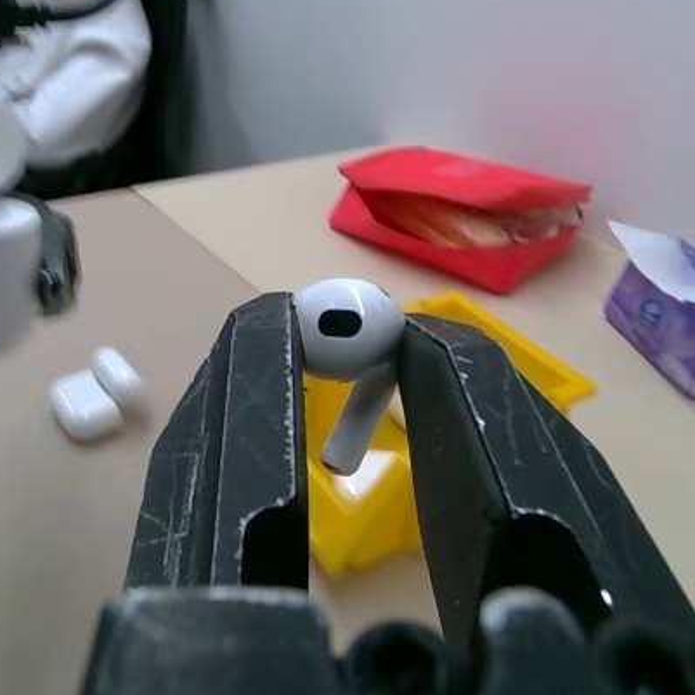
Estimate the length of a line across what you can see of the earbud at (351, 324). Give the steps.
Physical size ≈ 1.4 cm
Edges: (343, 279), (361, 374)
Size in pixels = √((361 - 343)² + (374 - 279)²) = 97 px
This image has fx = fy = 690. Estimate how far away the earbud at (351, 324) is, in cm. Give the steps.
Depth = focal length × physical size / size in pixels = 690 × 1.4 / 97 = 10.0 cm
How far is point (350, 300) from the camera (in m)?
0.10
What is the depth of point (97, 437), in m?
0.43
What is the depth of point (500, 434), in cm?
6.6
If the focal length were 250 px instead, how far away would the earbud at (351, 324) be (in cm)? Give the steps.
Depth = focal length × physical size / size in pixels = 250 × 1.4 / 97 = 3.6 cm
